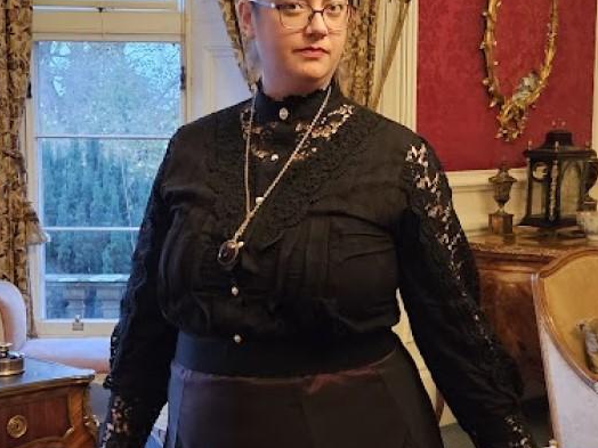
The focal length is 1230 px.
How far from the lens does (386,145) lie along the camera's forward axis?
69.5 inches

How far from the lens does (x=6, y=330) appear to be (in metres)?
3.35

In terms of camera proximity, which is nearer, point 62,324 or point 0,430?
point 0,430

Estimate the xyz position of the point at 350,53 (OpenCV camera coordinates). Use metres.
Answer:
(0.21, -0.68, 4.91)

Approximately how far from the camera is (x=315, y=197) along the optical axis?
1713 millimetres

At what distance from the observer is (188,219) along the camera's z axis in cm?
176

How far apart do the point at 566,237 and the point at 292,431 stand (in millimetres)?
4080

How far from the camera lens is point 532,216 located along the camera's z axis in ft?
19.0

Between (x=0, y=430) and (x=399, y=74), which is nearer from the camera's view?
(x=0, y=430)

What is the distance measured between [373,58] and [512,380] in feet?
11.1

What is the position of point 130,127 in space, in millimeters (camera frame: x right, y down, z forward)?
(-681, -392, 5011)

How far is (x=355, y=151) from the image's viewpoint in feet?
5.76

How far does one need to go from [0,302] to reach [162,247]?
1620 millimetres

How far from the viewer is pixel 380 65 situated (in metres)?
5.12

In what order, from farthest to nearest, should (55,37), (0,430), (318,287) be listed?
1. (55,37)
2. (0,430)
3. (318,287)

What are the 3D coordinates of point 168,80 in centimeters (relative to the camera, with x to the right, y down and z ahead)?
(-53, -59, 507)

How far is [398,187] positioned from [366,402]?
1.01 ft

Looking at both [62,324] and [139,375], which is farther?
[62,324]

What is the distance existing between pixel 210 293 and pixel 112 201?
3359 millimetres

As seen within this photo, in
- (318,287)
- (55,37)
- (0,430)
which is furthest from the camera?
(55,37)

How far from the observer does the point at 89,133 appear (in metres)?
4.96

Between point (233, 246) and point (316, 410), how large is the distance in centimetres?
25

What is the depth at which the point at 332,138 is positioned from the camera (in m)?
1.77
